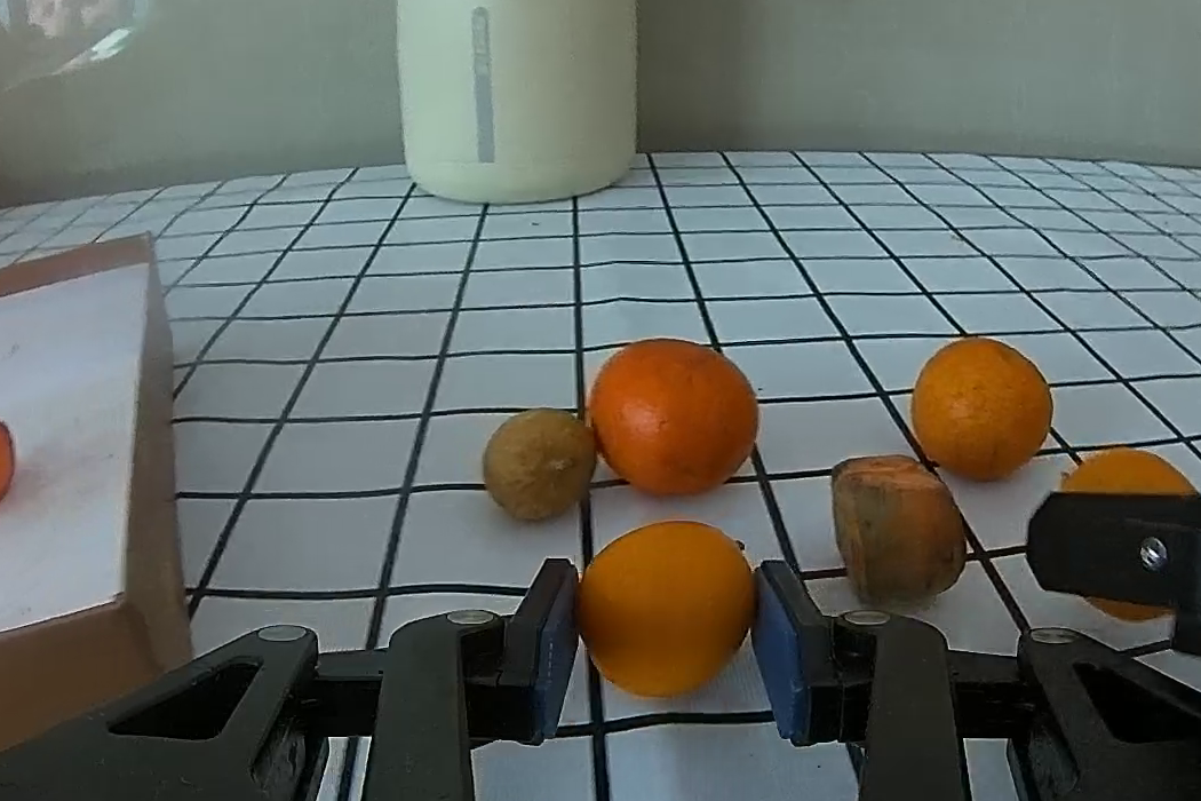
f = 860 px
Q1. Toward the carrot chunk: must the small brown fruit at 539,464 shift left or right in the frame?
A: left B: right
A1. B

Q2. In terms of width, is the small brown fruit at 539,464 smaller than 5.1 centimeters?
A: No B: Yes
A2. B

